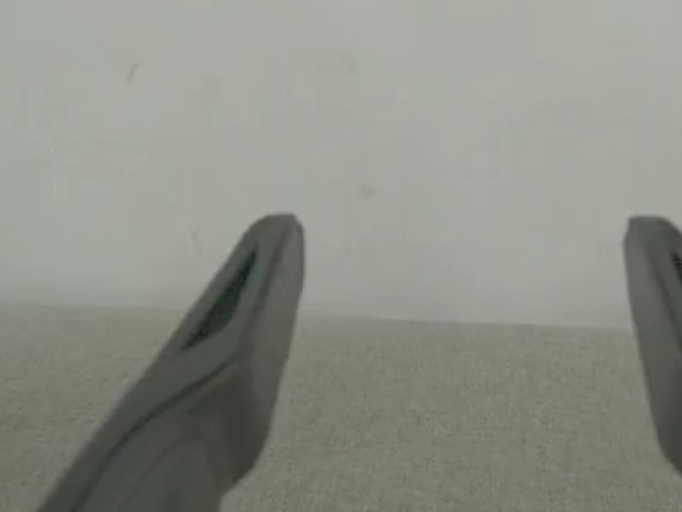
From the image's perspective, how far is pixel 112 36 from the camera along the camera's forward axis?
1.776 ft

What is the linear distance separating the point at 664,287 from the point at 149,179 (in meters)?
0.53

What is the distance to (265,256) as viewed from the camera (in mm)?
101

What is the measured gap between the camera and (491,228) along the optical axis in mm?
538

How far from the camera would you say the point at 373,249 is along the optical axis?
0.57 meters

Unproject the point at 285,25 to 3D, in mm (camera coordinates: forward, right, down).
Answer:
(510, -35, -147)

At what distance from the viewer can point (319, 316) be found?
0.60 meters

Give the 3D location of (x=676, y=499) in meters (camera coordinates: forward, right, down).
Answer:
(0.308, 0.133, 0.098)

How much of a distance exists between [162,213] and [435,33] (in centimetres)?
23.6

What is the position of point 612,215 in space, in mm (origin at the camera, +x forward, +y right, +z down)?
(513, 179, -27)

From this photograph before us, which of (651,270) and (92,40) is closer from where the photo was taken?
(651,270)

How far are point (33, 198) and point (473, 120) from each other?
0.32 metres

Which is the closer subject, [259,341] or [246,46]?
[259,341]

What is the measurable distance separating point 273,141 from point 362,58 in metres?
0.09

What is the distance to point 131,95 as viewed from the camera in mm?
557

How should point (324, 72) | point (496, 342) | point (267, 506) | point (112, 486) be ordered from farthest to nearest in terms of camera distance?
point (324, 72), point (496, 342), point (267, 506), point (112, 486)

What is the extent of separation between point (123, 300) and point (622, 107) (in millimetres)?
390

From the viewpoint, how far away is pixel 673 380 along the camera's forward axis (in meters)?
0.08

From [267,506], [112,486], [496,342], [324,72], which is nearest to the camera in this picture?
[112,486]

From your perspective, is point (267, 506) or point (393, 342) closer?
point (267, 506)

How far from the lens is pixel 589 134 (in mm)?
493

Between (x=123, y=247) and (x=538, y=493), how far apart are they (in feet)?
1.28

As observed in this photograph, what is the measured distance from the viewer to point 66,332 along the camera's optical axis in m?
0.48
